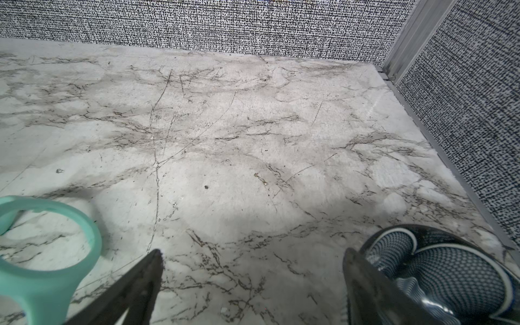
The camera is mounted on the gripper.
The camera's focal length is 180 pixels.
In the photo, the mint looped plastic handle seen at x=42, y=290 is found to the left of the gripper.
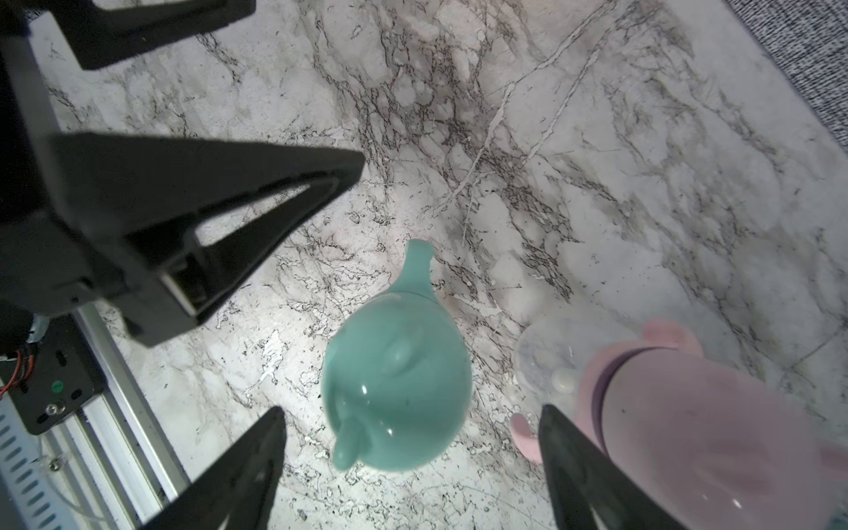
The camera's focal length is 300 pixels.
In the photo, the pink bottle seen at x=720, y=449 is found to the right of the gripper.
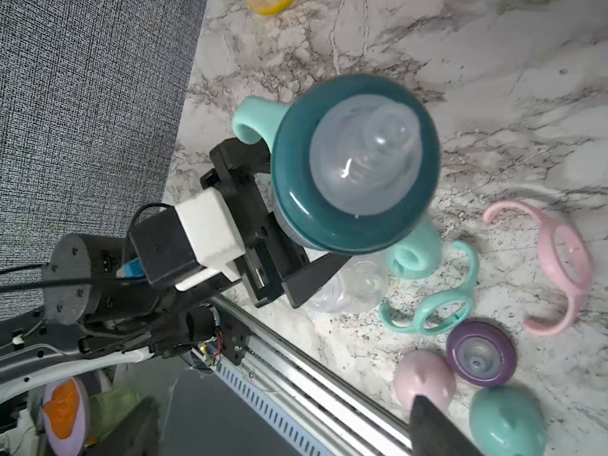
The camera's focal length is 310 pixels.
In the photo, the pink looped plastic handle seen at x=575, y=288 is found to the right of the gripper.
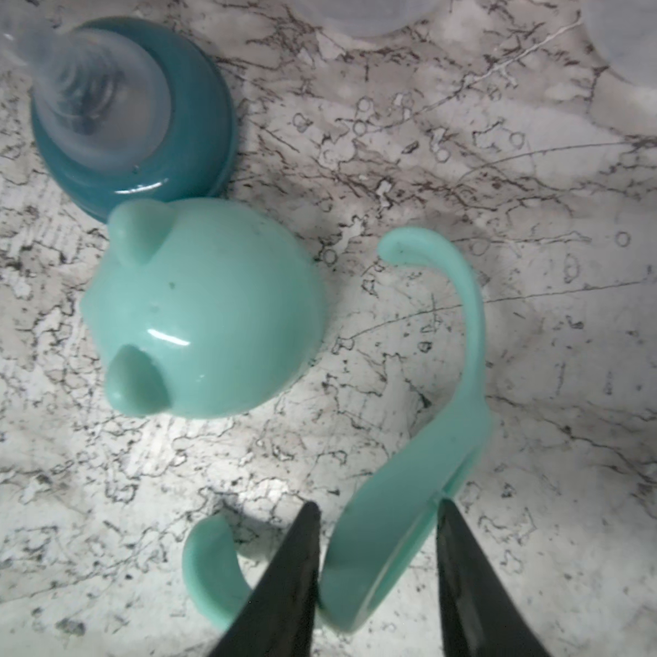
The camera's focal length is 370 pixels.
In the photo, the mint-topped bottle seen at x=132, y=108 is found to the left of the gripper.
